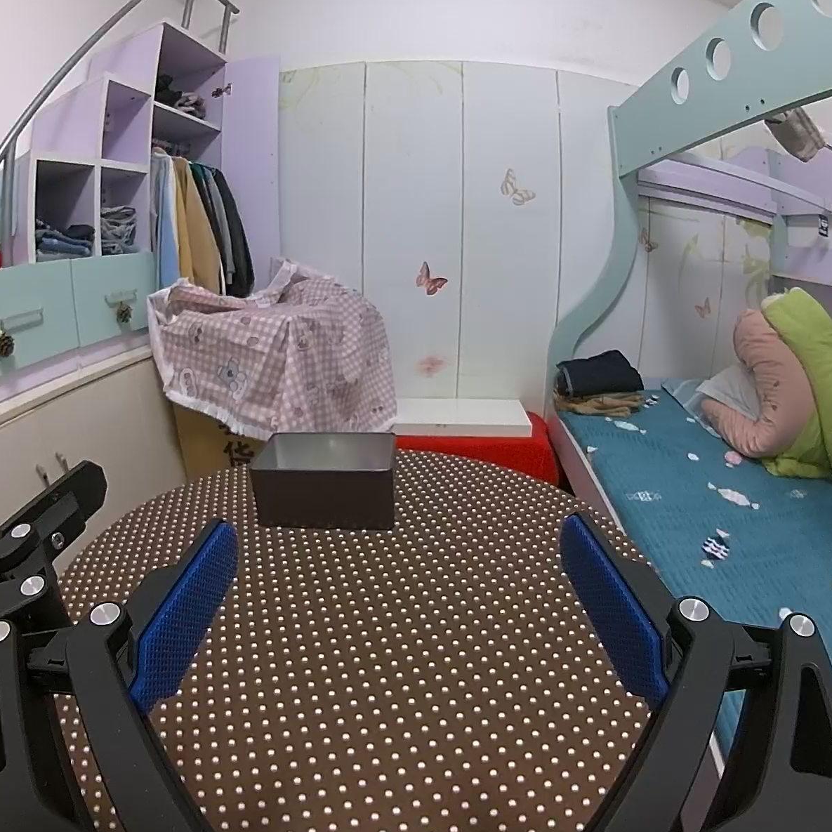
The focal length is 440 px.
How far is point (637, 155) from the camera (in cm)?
119.1
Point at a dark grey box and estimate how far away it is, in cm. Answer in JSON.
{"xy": [306, 479], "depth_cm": 41.4}
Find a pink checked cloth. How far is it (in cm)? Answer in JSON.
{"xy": [295, 356], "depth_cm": 107.0}
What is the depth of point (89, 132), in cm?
82.6
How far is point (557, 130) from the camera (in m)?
1.424
